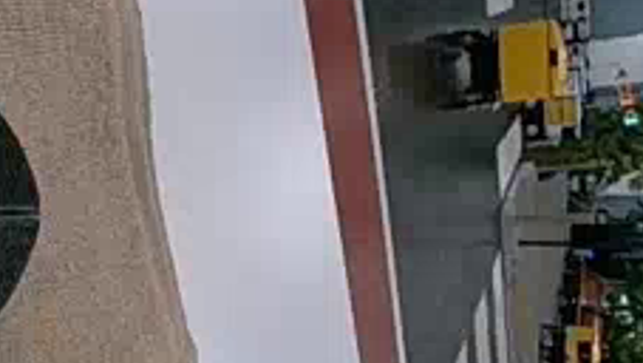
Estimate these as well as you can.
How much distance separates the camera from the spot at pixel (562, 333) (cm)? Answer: Roughly 852.9 cm.
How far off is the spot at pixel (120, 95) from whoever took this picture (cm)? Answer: 24.5 cm, roughly.
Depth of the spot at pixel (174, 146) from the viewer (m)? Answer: About 0.326 m from the camera.
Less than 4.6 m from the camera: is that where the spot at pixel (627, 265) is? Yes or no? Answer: no
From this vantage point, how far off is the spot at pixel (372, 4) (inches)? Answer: I'd estimate 127.4 in.
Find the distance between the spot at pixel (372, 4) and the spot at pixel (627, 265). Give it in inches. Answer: They're about 387.9 in apart.
